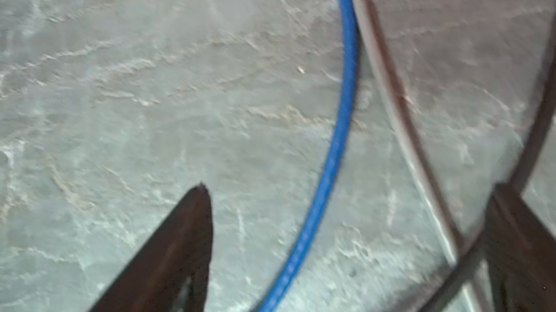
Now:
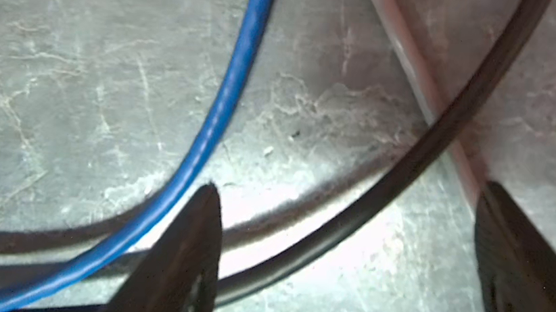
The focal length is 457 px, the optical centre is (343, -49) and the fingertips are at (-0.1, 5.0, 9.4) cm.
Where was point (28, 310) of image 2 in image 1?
out of view
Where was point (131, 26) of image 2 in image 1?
[235, 181]
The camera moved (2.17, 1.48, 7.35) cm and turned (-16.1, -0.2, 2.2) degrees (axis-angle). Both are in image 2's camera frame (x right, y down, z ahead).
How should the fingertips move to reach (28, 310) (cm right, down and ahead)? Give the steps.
Same point in image 1: out of view, so can't triangulate
Estimated depth: about 14.3 cm
Right of the camera: about -9.9 cm
Down from the camera: about 10.6 cm
Offset = (right, down, depth) - fingertips = (-9.9, 10.6, 14.3) - (-0.1, 5.0, 9.4) = (-9.8, 5.6, 4.9) cm
Is that point where the fingertips would close? no
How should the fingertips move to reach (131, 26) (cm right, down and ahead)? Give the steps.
Same point in image 1: (235, 181)
Lens distortion: small
Without the rotation = (235, 181) rotated by (16.1, 0.2, -2.2) degrees = (252, 40)
Disparity in x = 252 - 131 = 121 px
Pixels from centre = 252 - 343 = -91 px
Depth = (focal length * move right - pixels from centre * move ahead) / disparity = (457 * 2.17 - (-91) * 7.35) / 121 = (991.69 - (-668.85)) / 121 = 1660.54 / 121 = 13.7 cm
Right of the camera: about -6.3 cm
Down from the camera: about 2.1 cm
Offset = (right, down, depth) - fingertips = (-6.3, 2.1, 13.7) - (-0.1, 5.0, 9.4) = (-6.2, -2.9, 4.3) cm
Is that point where the fingertips would close? no
